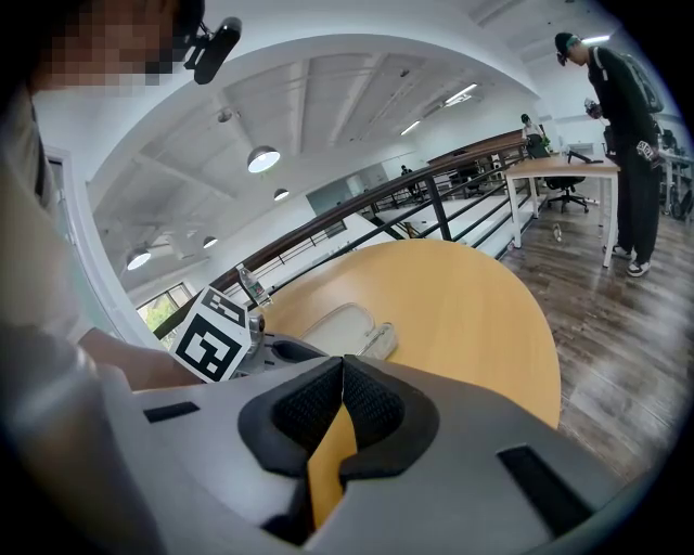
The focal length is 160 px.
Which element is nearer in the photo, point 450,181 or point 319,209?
point 450,181

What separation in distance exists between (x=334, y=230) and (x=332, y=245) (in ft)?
2.62

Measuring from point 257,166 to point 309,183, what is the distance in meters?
4.27

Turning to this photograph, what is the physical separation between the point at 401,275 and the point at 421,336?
0.697ft

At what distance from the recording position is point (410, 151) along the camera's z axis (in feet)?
20.52

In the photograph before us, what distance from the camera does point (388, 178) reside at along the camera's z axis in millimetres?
6521

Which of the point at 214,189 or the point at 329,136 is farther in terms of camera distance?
the point at 329,136

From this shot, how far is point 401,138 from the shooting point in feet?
19.50

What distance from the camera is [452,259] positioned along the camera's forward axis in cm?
37.3

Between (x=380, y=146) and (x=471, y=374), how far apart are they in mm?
8159

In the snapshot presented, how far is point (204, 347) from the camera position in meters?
0.12

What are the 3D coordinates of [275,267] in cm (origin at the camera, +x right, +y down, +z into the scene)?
(-289.8, -32.8, 638.4)

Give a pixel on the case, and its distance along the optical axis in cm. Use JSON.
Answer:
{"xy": [337, 326], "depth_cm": 31.2}

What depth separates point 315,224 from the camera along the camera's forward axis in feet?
2.79

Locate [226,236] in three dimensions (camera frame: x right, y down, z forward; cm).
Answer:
(-477.3, -151.8, 554.9)

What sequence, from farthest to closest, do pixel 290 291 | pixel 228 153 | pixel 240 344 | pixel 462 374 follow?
pixel 228 153, pixel 290 291, pixel 462 374, pixel 240 344

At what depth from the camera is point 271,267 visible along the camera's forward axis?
21.186ft

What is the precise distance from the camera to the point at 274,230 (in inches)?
240.28
